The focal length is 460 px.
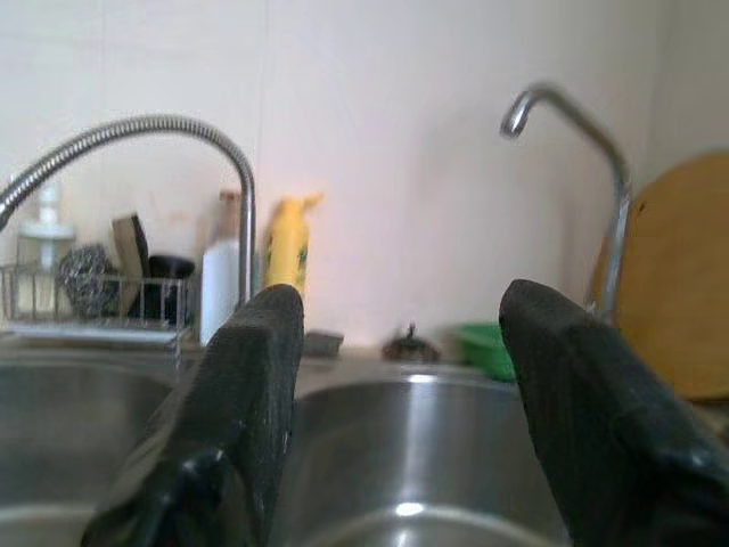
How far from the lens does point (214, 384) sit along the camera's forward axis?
0.060m

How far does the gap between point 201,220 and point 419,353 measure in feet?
1.067

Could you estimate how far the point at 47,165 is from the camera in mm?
379

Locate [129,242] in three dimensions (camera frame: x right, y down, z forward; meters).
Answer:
(-0.258, -0.028, 0.503)

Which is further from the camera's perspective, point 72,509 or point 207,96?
point 207,96

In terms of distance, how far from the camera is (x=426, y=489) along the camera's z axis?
496mm

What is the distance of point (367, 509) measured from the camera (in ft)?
1.561

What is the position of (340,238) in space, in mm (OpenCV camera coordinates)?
(-33, -39, 614)

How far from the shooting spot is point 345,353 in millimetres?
607

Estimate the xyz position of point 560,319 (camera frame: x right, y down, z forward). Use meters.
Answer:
(0.033, 0.009, 0.077)

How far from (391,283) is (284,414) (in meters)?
0.556

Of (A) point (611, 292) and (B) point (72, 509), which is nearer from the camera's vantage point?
(B) point (72, 509)

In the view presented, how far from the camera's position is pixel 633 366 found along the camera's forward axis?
0.063 metres

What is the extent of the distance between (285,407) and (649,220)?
0.646 meters

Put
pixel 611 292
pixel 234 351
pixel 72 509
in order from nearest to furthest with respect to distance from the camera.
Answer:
pixel 234 351 < pixel 72 509 < pixel 611 292

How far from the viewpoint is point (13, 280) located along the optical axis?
0.527 meters

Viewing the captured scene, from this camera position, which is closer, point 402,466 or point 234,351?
point 234,351

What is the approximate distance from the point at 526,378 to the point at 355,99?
57.2cm

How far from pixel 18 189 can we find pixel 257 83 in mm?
312

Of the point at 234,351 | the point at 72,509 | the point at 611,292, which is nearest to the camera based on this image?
the point at 234,351

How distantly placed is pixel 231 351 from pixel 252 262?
1.418ft

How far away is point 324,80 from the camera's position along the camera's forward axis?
0.597 m

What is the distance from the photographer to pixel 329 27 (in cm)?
59.3
